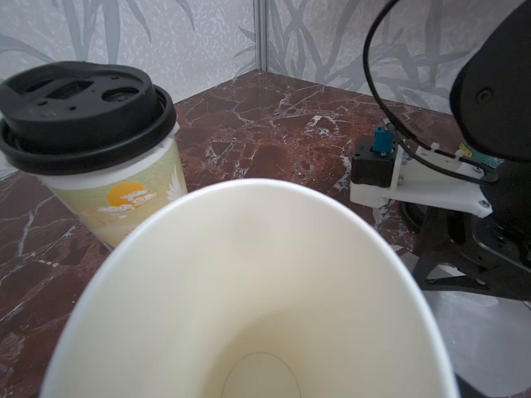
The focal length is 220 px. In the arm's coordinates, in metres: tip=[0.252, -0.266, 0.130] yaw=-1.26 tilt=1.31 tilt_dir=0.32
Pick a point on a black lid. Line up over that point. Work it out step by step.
Black lid: at (88, 115)
Going straight down, the gripper lands at: (264, 388)
Offset right in the image: about -0.074 m
Offset up in the image: about 0.063 m
Image right, in the arm's axes = (cos(yaw), sin(yaw)) = (cos(-1.26), sin(-1.26)) = (0.306, -0.952)
Image up, in the arm's axes = (-sin(yaw), cos(yaw)) = (0.952, 0.306)
Move = offset right * image right + offset up * image up = -0.074 * (0.306, -0.952) + 0.063 * (0.952, 0.306) = (0.037, 0.090) m
Goal = tip + move = (0.252, -0.266) + (0.037, 0.090) = (0.289, -0.176) m
Length of the move = sqrt(0.037^2 + 0.090^2) = 0.097 m
Lined up already (within 0.02 m)? 0.097 >= 0.02, so no
